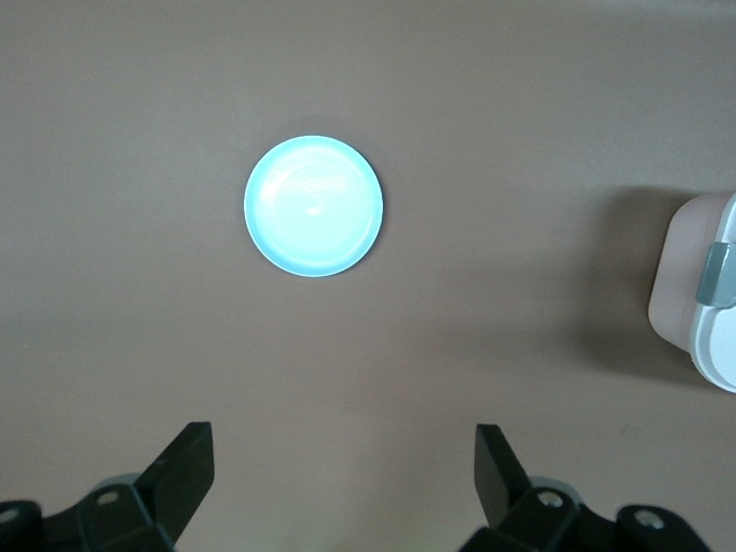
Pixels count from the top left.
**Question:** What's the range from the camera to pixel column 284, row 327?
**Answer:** 63.3 centimeters.

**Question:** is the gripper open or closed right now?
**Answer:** The gripper is open, with a wide gap between its fingers.

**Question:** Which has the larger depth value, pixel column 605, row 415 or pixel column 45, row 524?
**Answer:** Pixel column 605, row 415.

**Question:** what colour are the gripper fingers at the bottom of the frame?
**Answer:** The gripper fingers are black.

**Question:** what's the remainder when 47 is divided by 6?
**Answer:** It's 5

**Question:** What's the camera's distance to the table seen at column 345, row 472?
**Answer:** 66.1 centimeters.

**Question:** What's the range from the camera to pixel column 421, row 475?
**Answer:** 65.6 centimeters.

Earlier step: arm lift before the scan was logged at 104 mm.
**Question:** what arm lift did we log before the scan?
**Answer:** 104 mm

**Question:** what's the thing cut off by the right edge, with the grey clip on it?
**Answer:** It looks like a pale plastic container with a clip-on lid.

